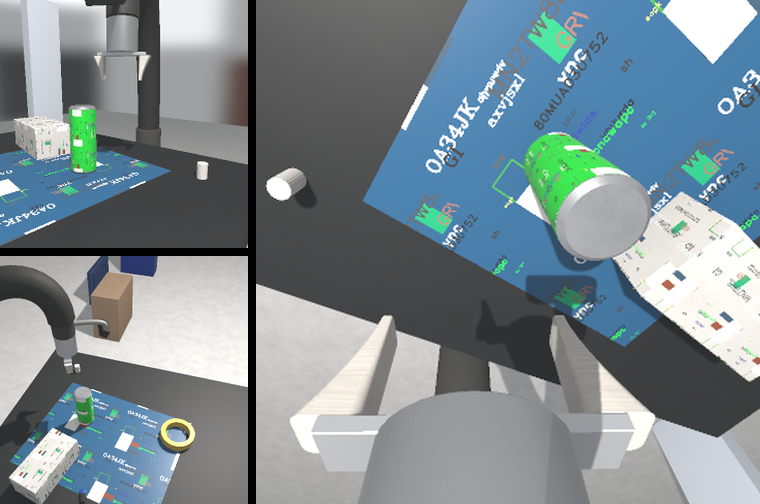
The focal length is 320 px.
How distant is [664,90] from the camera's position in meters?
0.28

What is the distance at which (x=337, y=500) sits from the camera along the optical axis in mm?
1814

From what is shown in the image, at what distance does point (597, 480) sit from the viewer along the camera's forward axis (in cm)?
190.3

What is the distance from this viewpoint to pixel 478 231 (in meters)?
0.33

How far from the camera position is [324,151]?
0.27m

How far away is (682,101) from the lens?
28.5 centimetres

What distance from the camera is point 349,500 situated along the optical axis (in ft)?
5.98

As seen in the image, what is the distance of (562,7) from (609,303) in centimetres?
29.5

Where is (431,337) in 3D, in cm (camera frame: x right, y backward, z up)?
(-9.6, -39.2, -10.6)

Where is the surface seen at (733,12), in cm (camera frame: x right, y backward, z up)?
(16.8, -25.8, 18.0)

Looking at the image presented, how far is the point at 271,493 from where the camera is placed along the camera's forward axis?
1725 millimetres

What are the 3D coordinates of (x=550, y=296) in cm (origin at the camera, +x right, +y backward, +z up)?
(4.6, -37.7, -5.2)

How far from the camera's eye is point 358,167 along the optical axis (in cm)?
28.0
